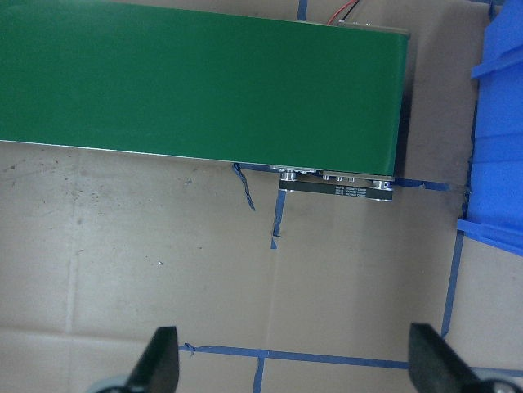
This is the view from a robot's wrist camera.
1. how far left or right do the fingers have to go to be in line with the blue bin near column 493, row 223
9.7 in right.
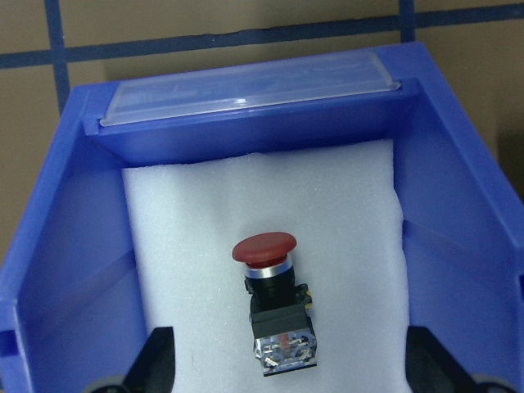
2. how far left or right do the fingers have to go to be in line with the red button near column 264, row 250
0.5 in left.
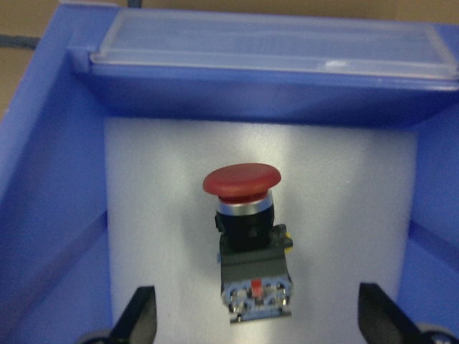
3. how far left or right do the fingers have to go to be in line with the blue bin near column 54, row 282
3.3 in left.
